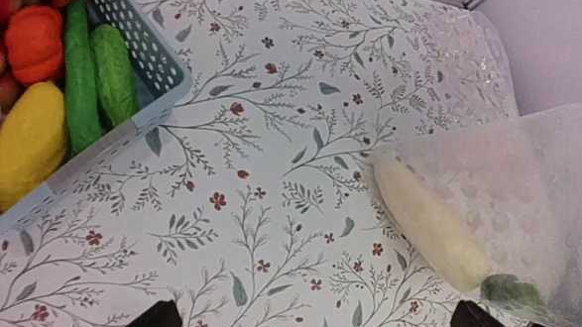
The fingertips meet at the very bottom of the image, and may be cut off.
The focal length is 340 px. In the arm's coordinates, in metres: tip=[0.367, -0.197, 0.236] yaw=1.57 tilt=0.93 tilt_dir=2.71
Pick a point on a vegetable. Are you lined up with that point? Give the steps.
Vegetable: at (34, 142)
Going straight down, the gripper lands at: (194, 288)
Gap right in the picture ≈ -0.156 m
Gap up in the picture ≈ 0.097 m
Picture right, in the arm's axes = (cos(yaw), sin(yaw)) = (cos(1.57), sin(1.57)) = (0.001, 1.000)
Picture up, in the arm's axes = (-sin(yaw), cos(yaw)) = (-1.000, 0.001)
Move = gap right · picture right + gap up · picture up = -0.156 · (0.001, 1.000) + 0.097 · (-1.000, 0.001) = (-0.097, -0.156) m
New position = tip + move = (0.367, -0.197) + (-0.097, -0.156) = (0.270, -0.353) m
Distance to move = √((-0.097)² + (-0.156)²) = 0.184 m
Lined up (within 0.02 m)? 0.184 ≥ 0.02, so no
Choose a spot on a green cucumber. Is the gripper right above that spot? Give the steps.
Green cucumber: at (80, 92)
Going straight down, the gripper lands at: (194, 288)
Gap right in the picture ≈ -0.128 m
Gap up in the picture ≈ 0.149 m
Picture right, in the arm's axes = (cos(yaw), sin(yaw)) = (cos(1.57), sin(1.57)) = (0.001, 1.000)
Picture up, in the arm's axes = (-sin(yaw), cos(yaw)) = (-1.000, 0.001)
Move = gap right · picture right + gap up · picture up = -0.128 · (0.001, 1.000) + 0.149 · (-1.000, 0.001) = (-0.149, -0.128) m
New position = tip + move = (0.367, -0.197) + (-0.149, -0.128) = (0.218, -0.325) m
Distance to move = √((-0.149)² + (-0.128)²) = 0.196 m
Lined up (within 0.02 m)? 0.196 ≥ 0.02, so no
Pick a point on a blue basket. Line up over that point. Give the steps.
Blue basket: at (164, 79)
Going straight down, the gripper lands at: (194, 288)
Gap right in the picture ≈ -0.056 m
Gap up in the picture ≈ 0.183 m
Picture right, in the arm's axes = (cos(yaw), sin(yaw)) = (cos(1.57), sin(1.57)) = (0.001, 1.000)
Picture up, in the arm's axes = (-sin(yaw), cos(yaw)) = (-1.000, 0.001)
Move = gap right · picture right + gap up · picture up = -0.056 · (0.001, 1.000) + 0.183 · (-1.000, 0.001) = (-0.183, -0.056) m
New position = tip + move = (0.367, -0.197) + (-0.183, -0.056) = (0.184, -0.253) m
Distance to move = √((-0.183)² + (-0.056)²) = 0.191 m
Lined up before the move (within 0.02 m)? 0.191 ≥ 0.02, so no
